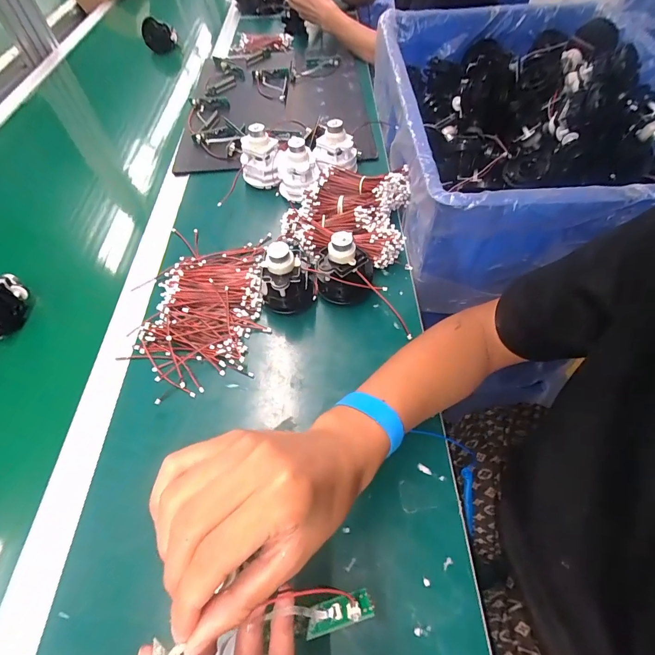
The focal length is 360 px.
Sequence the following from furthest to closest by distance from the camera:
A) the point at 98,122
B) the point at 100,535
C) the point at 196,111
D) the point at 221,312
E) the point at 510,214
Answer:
the point at 98,122
the point at 196,111
the point at 221,312
the point at 510,214
the point at 100,535

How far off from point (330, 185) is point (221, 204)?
0.167 meters

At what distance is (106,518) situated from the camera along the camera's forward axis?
338 millimetres

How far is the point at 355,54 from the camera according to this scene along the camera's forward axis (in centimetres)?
94.4

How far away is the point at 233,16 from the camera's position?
1.211 m

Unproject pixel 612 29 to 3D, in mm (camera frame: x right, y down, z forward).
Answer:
(473, -496, 604)

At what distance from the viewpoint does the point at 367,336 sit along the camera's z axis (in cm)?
43.9

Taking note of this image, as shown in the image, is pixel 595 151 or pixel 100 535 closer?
pixel 100 535

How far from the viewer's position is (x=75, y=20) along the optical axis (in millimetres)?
1185

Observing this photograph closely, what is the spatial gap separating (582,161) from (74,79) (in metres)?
1.335

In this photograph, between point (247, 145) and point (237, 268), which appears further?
point (247, 145)

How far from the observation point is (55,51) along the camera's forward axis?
3.221 feet

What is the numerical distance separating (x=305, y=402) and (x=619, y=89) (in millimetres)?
616

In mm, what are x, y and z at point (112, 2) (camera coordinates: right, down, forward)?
(-711, -1077, 1202)

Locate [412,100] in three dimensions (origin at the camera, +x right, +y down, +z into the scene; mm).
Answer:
(117, -312, 498)

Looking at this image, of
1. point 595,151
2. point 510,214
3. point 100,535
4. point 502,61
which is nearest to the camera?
point 100,535

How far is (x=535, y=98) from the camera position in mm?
587

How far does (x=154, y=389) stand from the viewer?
0.400m

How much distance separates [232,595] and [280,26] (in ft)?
4.924

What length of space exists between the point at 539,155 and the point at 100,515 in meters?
0.761

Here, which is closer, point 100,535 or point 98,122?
point 100,535

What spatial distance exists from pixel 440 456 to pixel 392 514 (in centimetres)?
7.1

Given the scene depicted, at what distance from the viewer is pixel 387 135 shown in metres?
0.677
